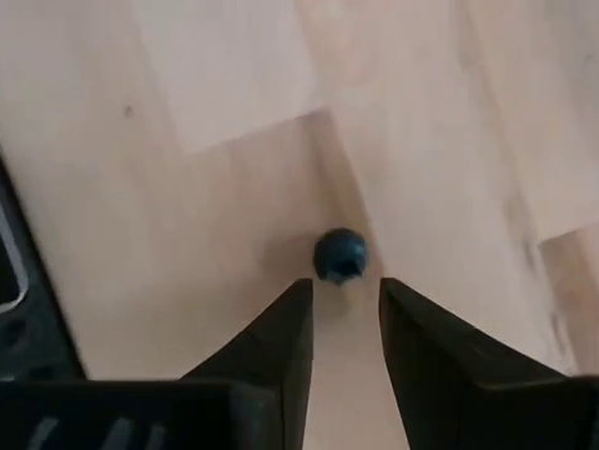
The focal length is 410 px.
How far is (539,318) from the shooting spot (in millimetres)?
110

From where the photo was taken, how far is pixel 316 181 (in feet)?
0.366

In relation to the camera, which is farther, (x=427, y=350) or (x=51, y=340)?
(x=51, y=340)

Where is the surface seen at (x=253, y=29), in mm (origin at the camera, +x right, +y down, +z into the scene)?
(-12, -53, 110)

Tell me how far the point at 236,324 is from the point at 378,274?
0.043 m

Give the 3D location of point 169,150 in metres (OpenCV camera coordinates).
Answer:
(-0.036, -0.021, 0.113)

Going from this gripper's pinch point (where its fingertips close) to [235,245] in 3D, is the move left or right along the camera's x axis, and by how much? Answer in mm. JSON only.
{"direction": "left", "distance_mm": 32}

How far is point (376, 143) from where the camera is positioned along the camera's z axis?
11.0cm

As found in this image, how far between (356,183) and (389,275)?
2.7 centimetres

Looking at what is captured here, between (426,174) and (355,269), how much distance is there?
0.032 metres

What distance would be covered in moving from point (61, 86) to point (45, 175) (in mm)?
25

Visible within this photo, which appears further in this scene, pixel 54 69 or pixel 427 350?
pixel 54 69

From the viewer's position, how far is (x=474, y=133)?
10.8 centimetres

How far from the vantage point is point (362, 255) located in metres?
0.110

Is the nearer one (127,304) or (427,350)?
(427,350)

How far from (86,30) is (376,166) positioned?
0.088m

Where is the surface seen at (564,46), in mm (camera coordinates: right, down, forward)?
(71, -48, 105)

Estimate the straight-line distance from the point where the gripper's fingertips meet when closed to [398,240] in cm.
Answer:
2.0

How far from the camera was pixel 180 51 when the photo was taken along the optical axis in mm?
112

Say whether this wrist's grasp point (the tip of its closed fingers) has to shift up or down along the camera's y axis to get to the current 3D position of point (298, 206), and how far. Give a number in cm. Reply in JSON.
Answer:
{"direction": "up", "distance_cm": 2.4}

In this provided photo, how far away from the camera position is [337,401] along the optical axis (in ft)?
0.377

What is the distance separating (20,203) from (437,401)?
12.0 cm

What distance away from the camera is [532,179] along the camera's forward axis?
108mm

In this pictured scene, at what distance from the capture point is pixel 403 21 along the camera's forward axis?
107 mm

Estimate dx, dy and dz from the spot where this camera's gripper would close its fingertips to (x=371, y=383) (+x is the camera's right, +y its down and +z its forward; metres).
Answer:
(0.006, 0.026, 0.005)
